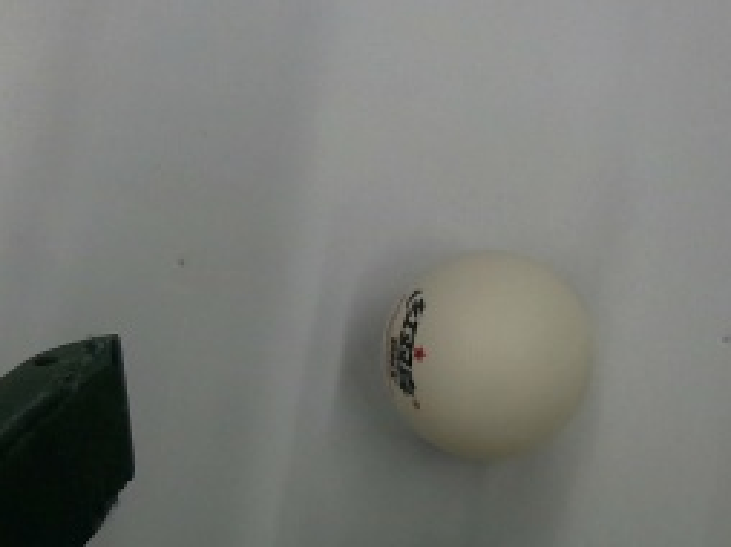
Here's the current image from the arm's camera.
Ignore everything else; how wide is the white ball? -> roughly 4 cm
